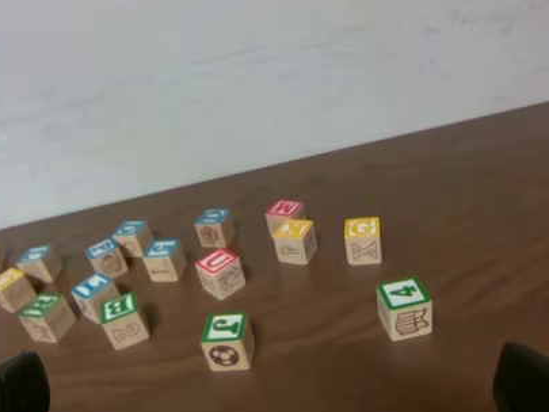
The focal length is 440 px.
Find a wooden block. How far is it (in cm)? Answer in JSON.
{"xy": [220, 267], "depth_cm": 38.3}
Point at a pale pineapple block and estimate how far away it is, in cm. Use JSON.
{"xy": [10, 286], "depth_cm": 43.2}
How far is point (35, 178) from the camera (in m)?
0.602
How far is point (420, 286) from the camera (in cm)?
31.2
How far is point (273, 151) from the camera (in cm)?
61.9
